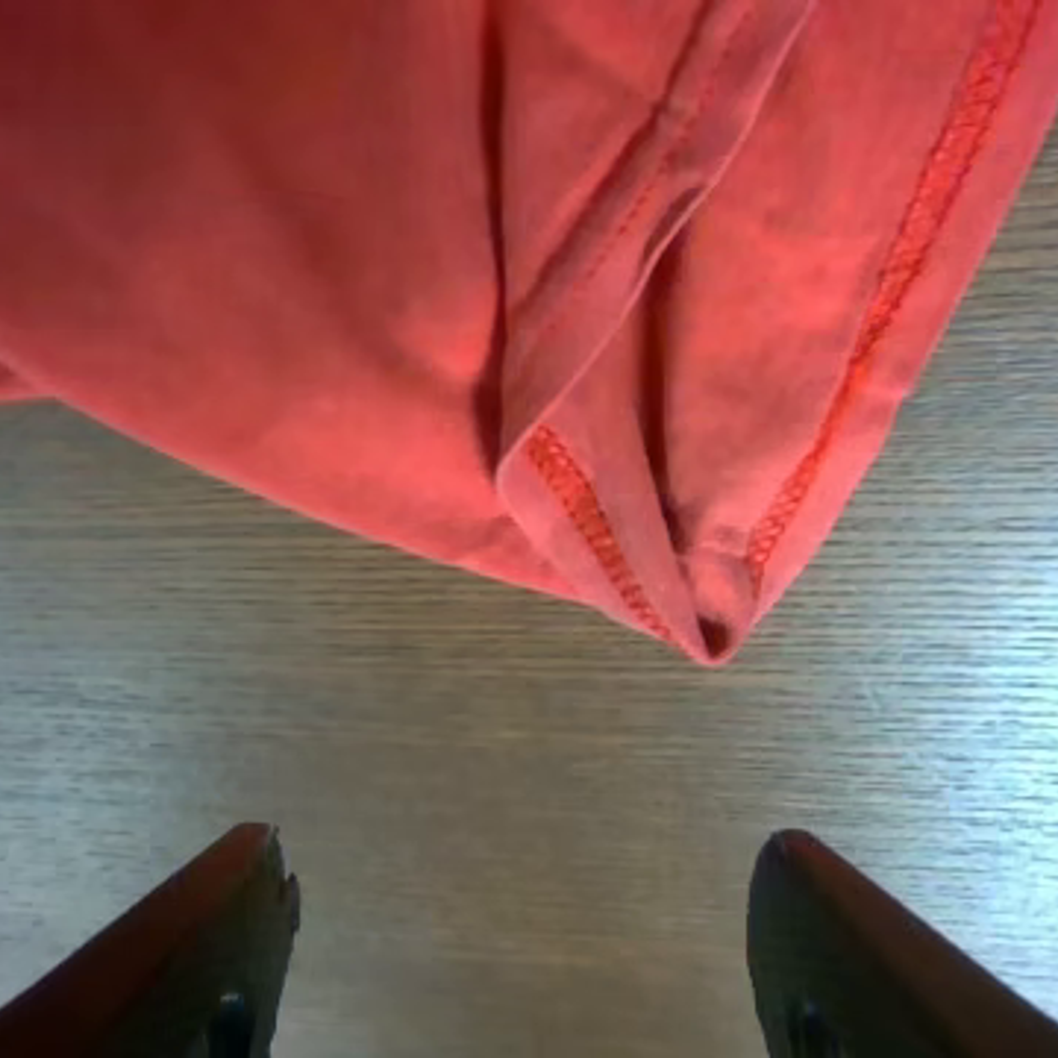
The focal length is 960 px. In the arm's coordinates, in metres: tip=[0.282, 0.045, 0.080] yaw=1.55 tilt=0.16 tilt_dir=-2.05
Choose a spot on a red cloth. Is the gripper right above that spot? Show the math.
Red cloth: at (498, 265)
Where the gripper would land: (585, 567)
Offset right in the picture: about -0.015 m
Offset up in the picture: about 0.052 m
Picture right, in the arm's axes = (cos(yaw), sin(yaw)) = (cos(1.55), sin(1.55)) = (0.021, 1.000)
Picture up, in the arm's axes = (-sin(yaw), cos(yaw)) = (-1.000, 0.021)
Move = offset right * picture right + offset up * picture up = -0.015 * (0.021, 1.000) + 0.052 * (-1.000, 0.021) = (-0.052, -0.014) m
Target = tip + move = (0.282, 0.045) + (-0.052, -0.014) = (0.230, 0.031) m
Distance to move = sqrt((-0.052)^2 + (-0.014)^2) = 0.054 m
Lined up (within 0.02 m)? 0.054 >= 0.02, so no
